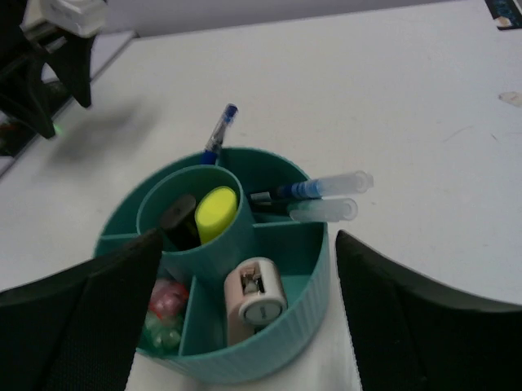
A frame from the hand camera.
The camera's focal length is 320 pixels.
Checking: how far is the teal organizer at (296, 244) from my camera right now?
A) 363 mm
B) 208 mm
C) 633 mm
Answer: B
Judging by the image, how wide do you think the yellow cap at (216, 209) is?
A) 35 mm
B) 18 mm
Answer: B
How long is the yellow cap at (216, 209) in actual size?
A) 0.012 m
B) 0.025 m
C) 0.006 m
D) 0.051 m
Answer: B
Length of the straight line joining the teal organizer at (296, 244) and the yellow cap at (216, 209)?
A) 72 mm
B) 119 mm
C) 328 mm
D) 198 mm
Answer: A
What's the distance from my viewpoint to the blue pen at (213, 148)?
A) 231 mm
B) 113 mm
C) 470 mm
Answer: A
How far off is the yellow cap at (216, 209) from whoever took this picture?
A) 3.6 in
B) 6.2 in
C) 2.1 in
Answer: B
